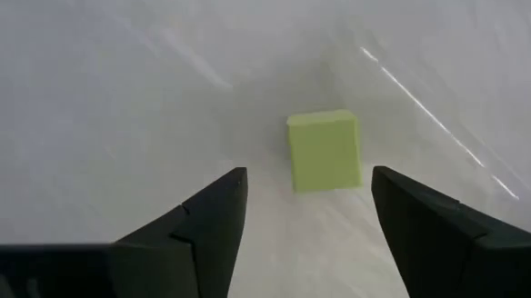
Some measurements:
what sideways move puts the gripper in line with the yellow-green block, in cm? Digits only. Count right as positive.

0.5

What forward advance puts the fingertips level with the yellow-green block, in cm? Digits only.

2.1

